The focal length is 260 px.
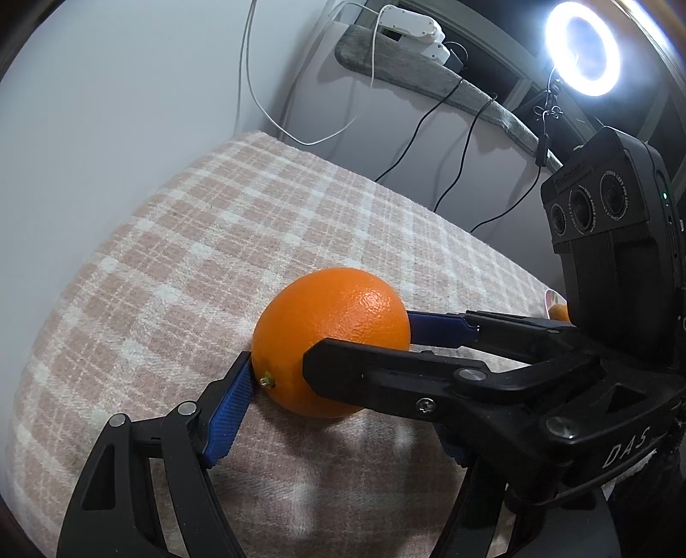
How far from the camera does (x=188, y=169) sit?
0.19 metres

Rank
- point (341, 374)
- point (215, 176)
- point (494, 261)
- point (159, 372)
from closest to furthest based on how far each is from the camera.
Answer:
1. point (341, 374)
2. point (159, 372)
3. point (215, 176)
4. point (494, 261)

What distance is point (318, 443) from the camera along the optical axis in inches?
4.28

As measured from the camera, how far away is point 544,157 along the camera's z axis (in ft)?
1.08

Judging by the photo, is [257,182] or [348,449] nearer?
[348,449]

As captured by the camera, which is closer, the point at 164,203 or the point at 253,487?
the point at 253,487

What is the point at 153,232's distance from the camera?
141 mm

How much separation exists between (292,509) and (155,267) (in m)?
0.15

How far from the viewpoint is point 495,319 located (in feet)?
0.41

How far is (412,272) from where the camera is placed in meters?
0.22

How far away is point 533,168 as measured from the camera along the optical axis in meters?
0.38

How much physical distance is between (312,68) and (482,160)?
348mm

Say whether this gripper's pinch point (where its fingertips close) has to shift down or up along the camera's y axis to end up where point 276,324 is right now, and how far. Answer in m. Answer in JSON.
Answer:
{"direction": "up", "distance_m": 0.020}

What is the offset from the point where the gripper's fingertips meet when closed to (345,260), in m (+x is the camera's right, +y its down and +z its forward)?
(0.006, -0.053, 0.065)

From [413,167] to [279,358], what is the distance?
1.524ft

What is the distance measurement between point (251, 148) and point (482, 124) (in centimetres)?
39.1

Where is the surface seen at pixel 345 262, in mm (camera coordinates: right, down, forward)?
(5, -17, 195)

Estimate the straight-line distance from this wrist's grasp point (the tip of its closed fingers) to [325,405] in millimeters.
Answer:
39

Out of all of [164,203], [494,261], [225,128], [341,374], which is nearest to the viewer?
[341,374]

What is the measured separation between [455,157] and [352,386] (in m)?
0.48

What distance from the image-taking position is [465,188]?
0.46m

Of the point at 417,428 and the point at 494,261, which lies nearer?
the point at 417,428

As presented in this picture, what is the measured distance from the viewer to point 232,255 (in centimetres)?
15.7

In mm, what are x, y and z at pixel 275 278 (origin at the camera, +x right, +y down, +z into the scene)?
(-39, -5, 161)

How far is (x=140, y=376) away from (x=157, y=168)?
150 millimetres

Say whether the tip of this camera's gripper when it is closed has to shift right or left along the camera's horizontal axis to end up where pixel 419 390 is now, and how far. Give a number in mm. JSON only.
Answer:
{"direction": "right", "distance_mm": 20}

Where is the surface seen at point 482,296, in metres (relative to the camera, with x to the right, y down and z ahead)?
(0.149, 0.012, 0.244)
